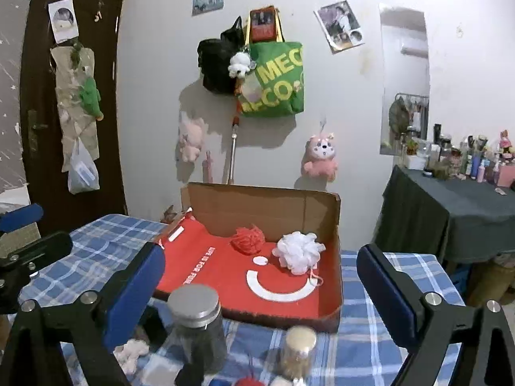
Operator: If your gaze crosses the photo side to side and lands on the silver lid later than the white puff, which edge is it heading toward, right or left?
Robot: Left
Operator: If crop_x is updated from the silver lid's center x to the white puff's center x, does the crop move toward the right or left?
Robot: Right
